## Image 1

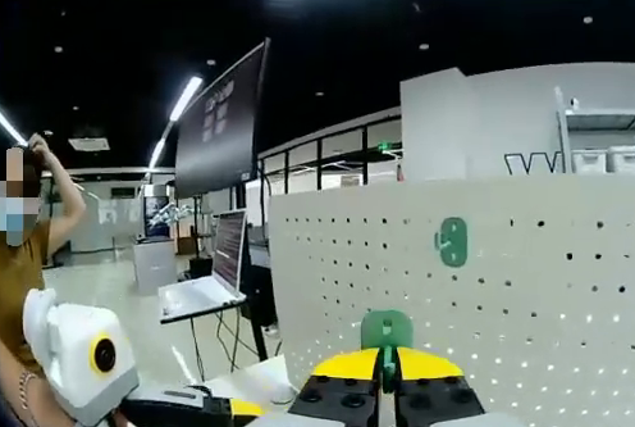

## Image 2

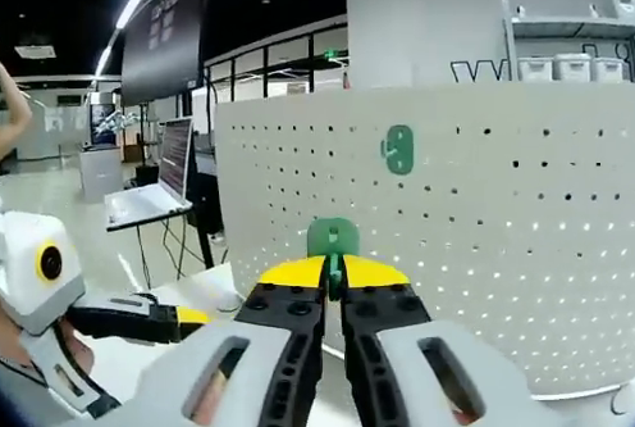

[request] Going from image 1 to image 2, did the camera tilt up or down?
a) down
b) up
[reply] a
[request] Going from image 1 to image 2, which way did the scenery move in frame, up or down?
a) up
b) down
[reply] a
